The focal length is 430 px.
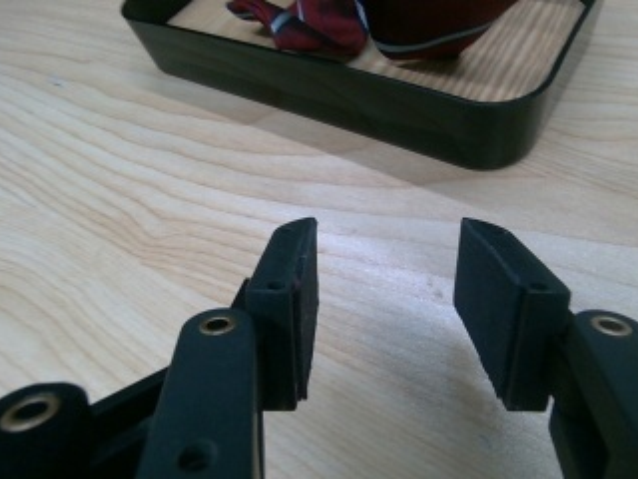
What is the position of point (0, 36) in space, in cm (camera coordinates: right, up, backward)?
(-20.6, 13.2, -29.8)

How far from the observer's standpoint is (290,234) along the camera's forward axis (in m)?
0.095

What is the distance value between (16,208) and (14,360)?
0.075 meters

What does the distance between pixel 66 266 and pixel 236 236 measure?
6.8 cm

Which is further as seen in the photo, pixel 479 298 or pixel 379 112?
pixel 379 112

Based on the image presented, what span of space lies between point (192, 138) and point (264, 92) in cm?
3.7

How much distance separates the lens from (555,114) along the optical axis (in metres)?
0.152

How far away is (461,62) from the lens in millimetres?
166

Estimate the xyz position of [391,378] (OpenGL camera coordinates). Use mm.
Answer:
(20, -38, -118)

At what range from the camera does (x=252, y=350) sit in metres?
0.064

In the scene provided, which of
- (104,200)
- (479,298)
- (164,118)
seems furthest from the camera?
(164,118)

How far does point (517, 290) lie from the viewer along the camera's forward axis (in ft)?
0.230

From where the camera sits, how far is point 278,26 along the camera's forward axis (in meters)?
0.163

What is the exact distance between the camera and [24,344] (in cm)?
15.6

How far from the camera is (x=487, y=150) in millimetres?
137

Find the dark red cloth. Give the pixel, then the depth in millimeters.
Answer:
(323,24), 178 millimeters

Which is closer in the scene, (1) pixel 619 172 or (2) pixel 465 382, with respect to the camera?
(2) pixel 465 382

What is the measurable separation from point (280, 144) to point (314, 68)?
0.035 m

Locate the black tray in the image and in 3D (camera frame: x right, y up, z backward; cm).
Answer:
(399,106), at (2.7, 4.4, -14.3)
